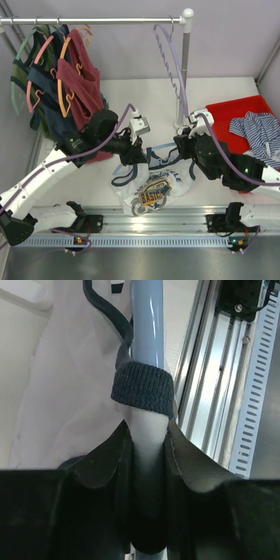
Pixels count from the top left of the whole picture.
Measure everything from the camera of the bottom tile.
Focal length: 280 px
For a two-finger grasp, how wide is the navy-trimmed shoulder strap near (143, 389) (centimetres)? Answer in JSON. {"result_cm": 1.7}
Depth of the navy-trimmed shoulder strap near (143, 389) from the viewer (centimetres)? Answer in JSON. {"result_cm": 10.8}
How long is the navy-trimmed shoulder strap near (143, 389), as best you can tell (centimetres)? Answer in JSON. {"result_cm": 2.5}
